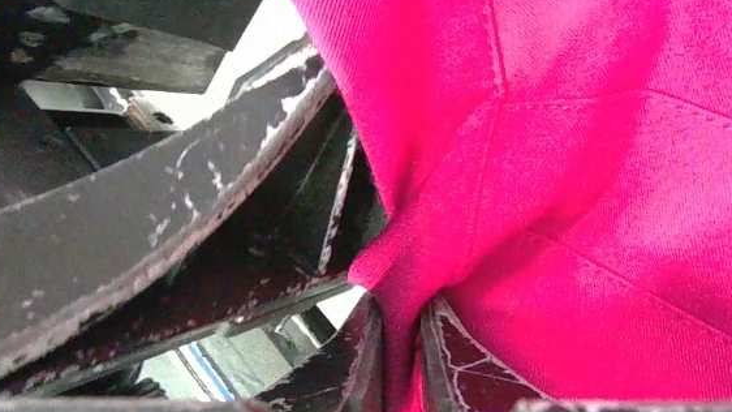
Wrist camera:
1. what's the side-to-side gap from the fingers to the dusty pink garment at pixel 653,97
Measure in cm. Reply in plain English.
It's 5.7 cm to the right.
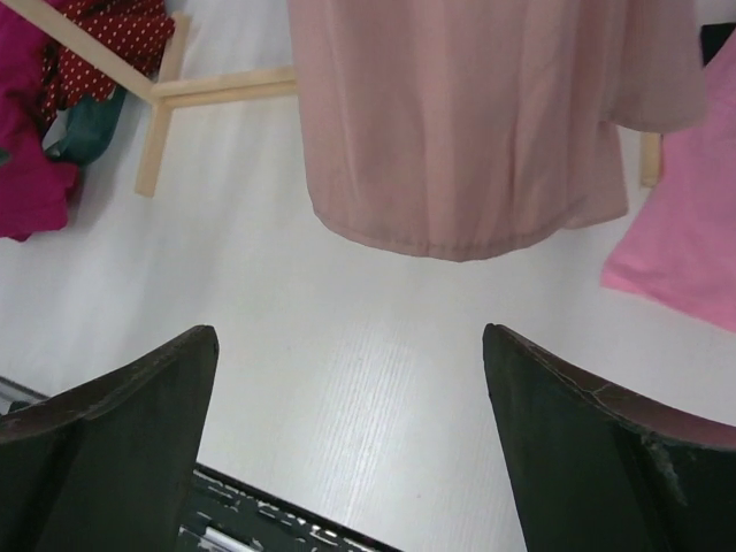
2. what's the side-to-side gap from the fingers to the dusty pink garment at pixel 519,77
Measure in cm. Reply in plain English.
It's 4.7 cm to the right.
